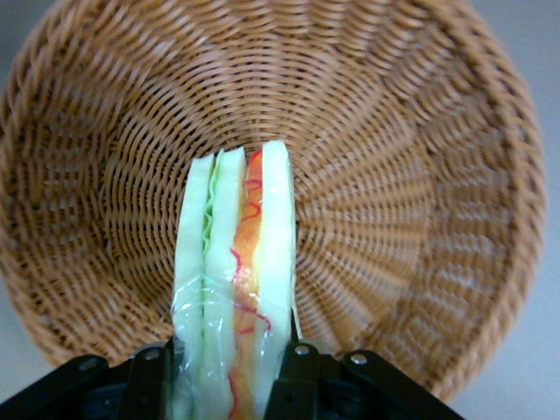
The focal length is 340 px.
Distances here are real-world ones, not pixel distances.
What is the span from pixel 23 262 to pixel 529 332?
1.108 feet

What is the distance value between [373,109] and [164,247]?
0.520 ft

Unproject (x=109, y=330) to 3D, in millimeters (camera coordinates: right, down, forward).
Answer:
(-111, 74, 217)

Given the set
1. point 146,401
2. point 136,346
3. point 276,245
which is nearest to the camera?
point 146,401

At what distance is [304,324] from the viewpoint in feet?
0.755

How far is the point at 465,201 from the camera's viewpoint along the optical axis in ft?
0.654

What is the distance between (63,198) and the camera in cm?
20.2

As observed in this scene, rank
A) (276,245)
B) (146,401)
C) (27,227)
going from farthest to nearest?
1. (27,227)
2. (276,245)
3. (146,401)

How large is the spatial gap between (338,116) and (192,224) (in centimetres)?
10.9

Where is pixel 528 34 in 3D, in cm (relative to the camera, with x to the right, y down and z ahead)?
(15.3, -11.2, 21.0)

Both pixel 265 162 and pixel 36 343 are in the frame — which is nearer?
pixel 265 162

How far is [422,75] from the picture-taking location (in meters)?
0.184

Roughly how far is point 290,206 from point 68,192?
0.142 metres

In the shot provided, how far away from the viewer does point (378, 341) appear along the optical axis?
227mm

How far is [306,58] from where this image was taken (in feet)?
0.650

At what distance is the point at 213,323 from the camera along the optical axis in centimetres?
13.0

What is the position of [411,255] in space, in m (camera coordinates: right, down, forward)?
(0.084, 0.026, 0.220)

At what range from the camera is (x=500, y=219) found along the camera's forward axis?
18.2 cm

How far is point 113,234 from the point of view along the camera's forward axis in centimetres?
22.3

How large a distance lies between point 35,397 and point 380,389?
0.314 ft

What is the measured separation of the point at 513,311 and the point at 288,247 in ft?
0.437

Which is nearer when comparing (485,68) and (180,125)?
(485,68)

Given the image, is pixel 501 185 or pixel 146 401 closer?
pixel 146 401
